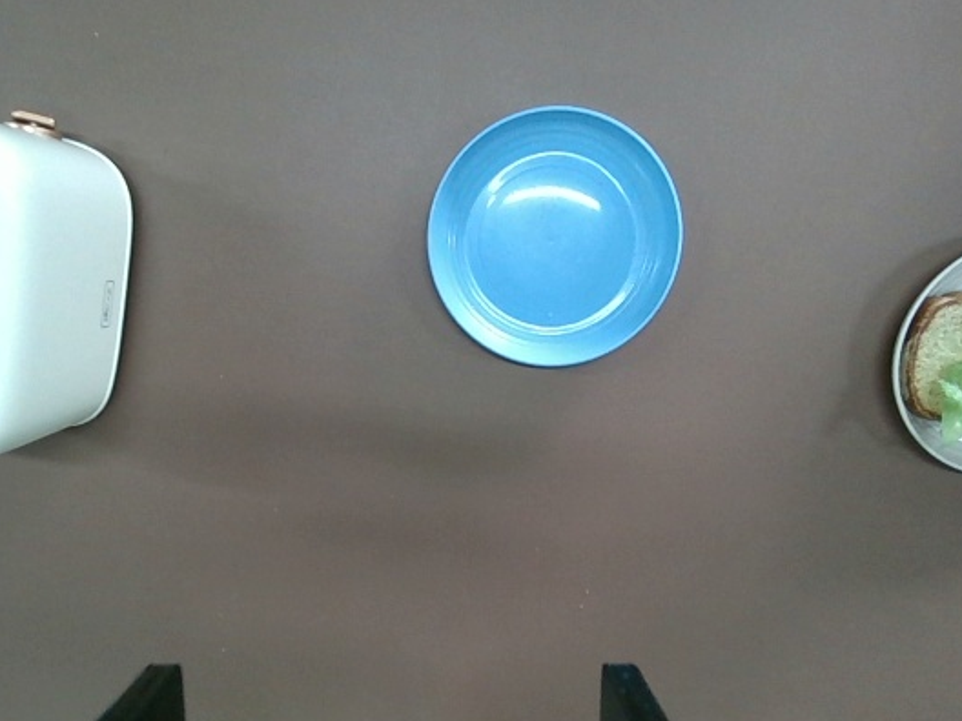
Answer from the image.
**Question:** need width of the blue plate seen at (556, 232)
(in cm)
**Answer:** 19.8

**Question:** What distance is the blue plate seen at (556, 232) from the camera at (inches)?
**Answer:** 22.5

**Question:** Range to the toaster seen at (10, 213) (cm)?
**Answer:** 42.9

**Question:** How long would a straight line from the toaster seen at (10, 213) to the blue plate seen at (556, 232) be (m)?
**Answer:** 0.386

